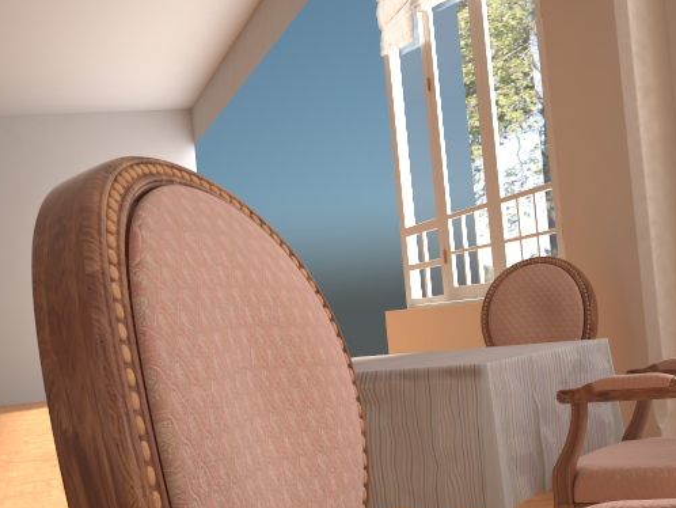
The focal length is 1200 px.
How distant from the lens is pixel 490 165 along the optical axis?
6114mm

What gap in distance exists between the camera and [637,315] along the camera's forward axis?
3643 millimetres

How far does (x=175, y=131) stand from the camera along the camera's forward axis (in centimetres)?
1778

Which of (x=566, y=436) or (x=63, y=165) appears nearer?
(x=566, y=436)

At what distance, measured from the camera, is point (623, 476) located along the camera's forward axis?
2459 mm

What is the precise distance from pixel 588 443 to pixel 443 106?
13.4ft

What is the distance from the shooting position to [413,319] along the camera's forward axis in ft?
23.3

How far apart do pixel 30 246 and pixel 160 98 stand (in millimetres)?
2760

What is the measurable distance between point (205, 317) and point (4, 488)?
262 inches

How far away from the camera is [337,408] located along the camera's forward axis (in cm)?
94

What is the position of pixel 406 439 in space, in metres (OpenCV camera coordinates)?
(0.15, 0.39, 2.56)

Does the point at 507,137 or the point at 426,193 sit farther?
the point at 426,193

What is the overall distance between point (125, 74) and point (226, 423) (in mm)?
14777

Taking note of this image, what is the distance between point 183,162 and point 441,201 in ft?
37.0

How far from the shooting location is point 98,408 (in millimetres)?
679

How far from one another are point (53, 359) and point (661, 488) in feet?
6.41

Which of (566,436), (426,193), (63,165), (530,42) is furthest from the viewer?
(63,165)

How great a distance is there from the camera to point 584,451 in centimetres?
285

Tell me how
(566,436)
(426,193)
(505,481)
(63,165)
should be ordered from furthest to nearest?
(63,165) > (426,193) > (566,436) > (505,481)

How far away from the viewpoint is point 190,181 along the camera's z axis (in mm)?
915

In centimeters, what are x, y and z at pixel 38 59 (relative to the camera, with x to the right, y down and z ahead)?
(-336, -220, 1399)

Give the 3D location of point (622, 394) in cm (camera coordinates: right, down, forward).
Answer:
(59, 29, 245)
